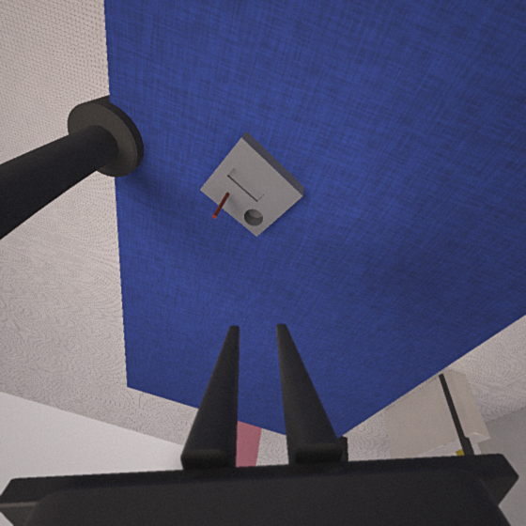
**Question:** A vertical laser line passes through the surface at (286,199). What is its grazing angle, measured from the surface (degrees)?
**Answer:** 90°.

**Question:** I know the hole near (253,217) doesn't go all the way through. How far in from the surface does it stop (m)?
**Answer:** 0.02 metres.

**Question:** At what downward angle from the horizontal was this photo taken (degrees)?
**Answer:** 49°.

